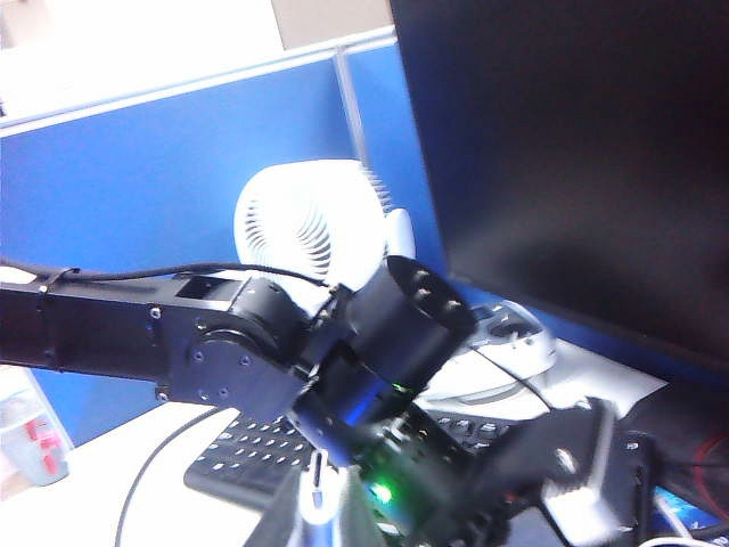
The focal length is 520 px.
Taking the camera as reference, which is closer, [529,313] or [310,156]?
[529,313]

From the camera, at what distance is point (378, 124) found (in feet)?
2.787

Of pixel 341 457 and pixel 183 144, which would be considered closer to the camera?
pixel 341 457

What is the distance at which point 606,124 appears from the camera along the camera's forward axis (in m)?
0.343

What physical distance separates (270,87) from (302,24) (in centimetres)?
107.6

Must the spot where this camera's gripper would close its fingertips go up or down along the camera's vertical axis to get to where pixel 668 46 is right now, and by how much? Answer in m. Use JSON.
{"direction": "up", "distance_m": 0.164}

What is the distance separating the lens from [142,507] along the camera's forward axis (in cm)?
58.0

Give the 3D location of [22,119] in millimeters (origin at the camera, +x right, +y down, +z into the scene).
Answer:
(-437, -191, 650)

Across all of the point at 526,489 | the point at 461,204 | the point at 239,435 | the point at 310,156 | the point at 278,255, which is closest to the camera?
the point at 526,489

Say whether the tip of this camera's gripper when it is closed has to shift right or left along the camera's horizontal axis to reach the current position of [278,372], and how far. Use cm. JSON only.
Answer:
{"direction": "left", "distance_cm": 3.7}

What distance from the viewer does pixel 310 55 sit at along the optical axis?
84.4 cm

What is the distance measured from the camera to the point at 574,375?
581mm

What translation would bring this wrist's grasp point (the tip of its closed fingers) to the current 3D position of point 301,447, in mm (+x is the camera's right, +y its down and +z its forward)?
(-65, 148, 451)

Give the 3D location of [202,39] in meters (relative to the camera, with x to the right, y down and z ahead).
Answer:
(-0.614, -0.845, 1.892)

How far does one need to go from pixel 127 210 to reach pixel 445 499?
0.632m

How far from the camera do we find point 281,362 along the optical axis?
269mm

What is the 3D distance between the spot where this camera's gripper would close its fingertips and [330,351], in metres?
0.171

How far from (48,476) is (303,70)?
5.061ft

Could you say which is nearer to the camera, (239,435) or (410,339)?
(410,339)

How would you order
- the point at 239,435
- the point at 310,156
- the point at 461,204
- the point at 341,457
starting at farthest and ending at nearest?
the point at 310,156 > the point at 239,435 > the point at 461,204 > the point at 341,457

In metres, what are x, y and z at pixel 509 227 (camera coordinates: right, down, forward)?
(0.124, -0.040, 0.465)

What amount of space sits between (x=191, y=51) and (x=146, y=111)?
1375 mm

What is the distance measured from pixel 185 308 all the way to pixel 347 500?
19.9cm

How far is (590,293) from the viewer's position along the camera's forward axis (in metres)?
0.420

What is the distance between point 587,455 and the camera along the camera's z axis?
8.78 inches

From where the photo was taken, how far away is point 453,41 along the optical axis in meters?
0.425

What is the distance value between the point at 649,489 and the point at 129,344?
386 millimetres
